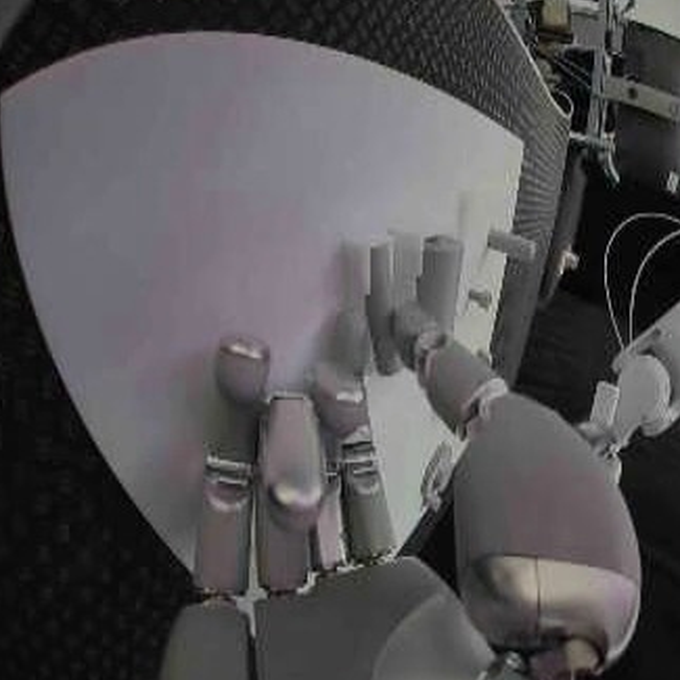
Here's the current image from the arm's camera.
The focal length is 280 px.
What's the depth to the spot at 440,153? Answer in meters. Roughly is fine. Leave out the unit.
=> 0.16
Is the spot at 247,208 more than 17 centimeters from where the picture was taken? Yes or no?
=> No.
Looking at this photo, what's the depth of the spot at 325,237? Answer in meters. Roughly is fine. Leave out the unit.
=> 0.12
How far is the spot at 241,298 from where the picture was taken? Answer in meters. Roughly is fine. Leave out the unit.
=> 0.10
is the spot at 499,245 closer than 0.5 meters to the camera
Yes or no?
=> Yes.
